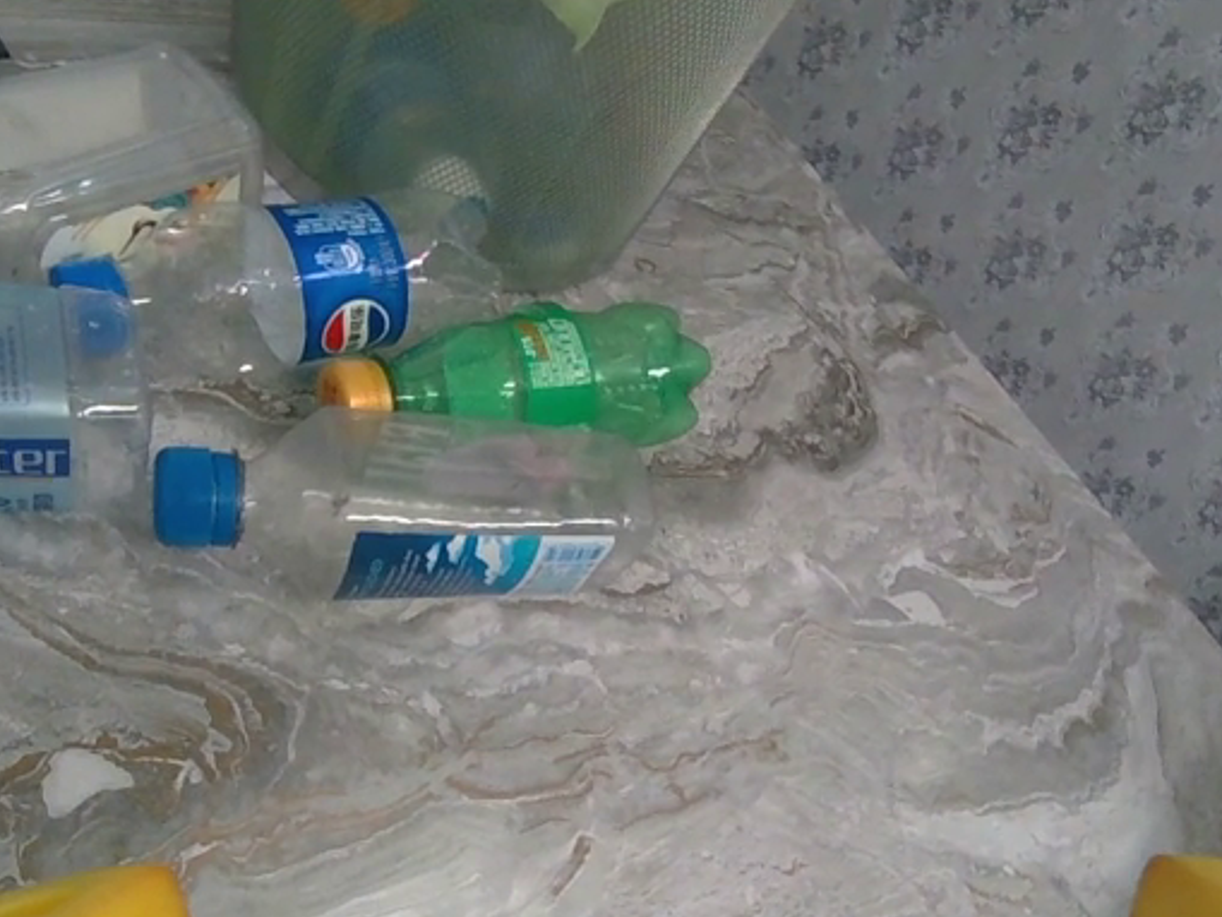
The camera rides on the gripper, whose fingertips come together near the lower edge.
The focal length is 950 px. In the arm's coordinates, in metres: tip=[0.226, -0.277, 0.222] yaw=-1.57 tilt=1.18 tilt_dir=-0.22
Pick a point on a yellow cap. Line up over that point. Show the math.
Yellow cap: at (356, 387)
Going straight down, the gripper lands: below the picture
Gap right in the picture ≈ -0.034 m
Gap up in the picture ≈ 0.217 m
Picture right, in the arm's axes = (cos(yaw), sin(yaw)) = (cos(-1.57), sin(-1.57)) = (0.001, -1.000)
Picture up, in the arm's axes = (-sin(yaw), cos(yaw)) = (1.000, 0.001)
Move = gap right × picture right + gap up × picture up = -0.034 × (0.001, -1.000) + 0.217 × (1.000, 0.001) = (0.217, 0.034) m
Target = tip + move = (0.226, -0.277) + (0.217, 0.034) = (0.443, -0.243) m
Distance to move = √(0.217² + 0.034²) = 0.220 m
Lined up to begin with (within 0.02 m)? 0.220 ≥ 0.02, so no
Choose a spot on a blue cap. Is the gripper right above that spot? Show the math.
Blue cap: at (200, 498)
Going straight down, the gripper lands: below the picture
Gap right in the picture ≈ -0.067 m
Gap up in the picture ≈ 0.157 m
Picture right, in the arm's axes = (cos(yaw), sin(yaw)) = (cos(-1.57), sin(-1.57)) = (0.001, -1.000)
Picture up, in the arm's axes = (-sin(yaw), cos(yaw)) = (1.000, 0.001)
Move = gap right × picture right + gap up × picture up = -0.067 × (0.001, -1.000) + 0.157 × (1.000, 0.001) = (0.157, 0.067) m
Target = tip + move = (0.226, -0.277) + (0.157, 0.067) = (0.383, -0.210) m
Distance to move = √(0.157² + 0.067²) = 0.171 m
Lined up (within 0.02 m)? 0.171 ≥ 0.02, so no
